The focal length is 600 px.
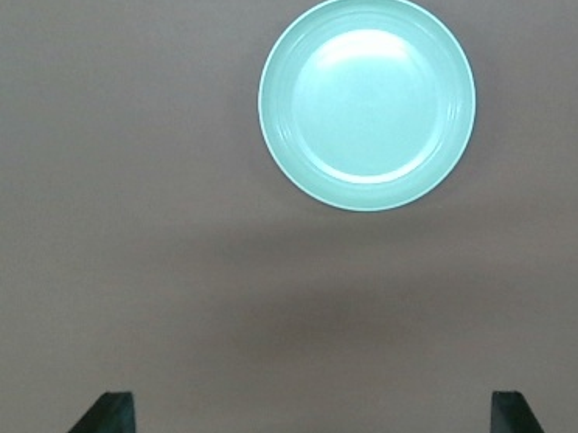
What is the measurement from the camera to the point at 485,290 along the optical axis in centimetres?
59.0

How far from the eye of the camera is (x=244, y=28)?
1.830 feet

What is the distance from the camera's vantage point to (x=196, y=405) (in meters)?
0.643

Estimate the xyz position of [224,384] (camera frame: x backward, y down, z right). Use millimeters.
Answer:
(-635, 170, -64)

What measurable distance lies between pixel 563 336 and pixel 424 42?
1.071 ft

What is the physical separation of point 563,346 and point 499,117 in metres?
0.245

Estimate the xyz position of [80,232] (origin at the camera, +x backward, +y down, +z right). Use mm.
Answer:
(-614, 14, -203)

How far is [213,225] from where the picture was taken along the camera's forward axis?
1.971 ft

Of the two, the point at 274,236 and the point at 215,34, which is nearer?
the point at 215,34

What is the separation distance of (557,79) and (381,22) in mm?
177

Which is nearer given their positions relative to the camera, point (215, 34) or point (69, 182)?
point (215, 34)

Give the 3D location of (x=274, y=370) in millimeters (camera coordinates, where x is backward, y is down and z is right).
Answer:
(-627, 156, -13)

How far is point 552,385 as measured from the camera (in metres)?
0.605

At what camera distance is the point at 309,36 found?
1.779 ft

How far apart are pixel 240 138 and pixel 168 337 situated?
0.704 ft

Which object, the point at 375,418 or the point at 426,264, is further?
the point at 375,418

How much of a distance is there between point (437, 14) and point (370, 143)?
135 millimetres

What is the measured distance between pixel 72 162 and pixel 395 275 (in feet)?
1.090

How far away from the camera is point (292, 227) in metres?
0.594

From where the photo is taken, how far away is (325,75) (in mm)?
553

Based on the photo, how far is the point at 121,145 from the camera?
0.592m
